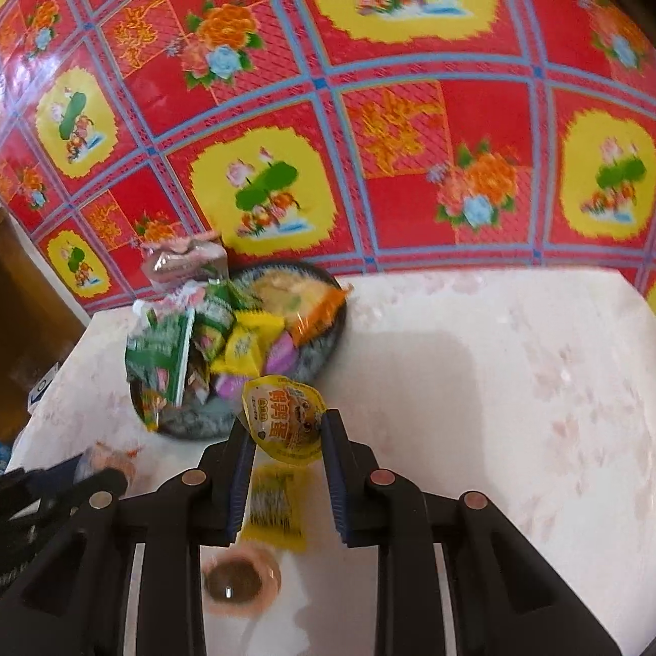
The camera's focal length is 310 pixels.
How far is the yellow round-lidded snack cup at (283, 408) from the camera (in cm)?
12.2
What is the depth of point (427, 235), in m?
0.212
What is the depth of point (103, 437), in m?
0.215
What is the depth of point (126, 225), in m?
0.274
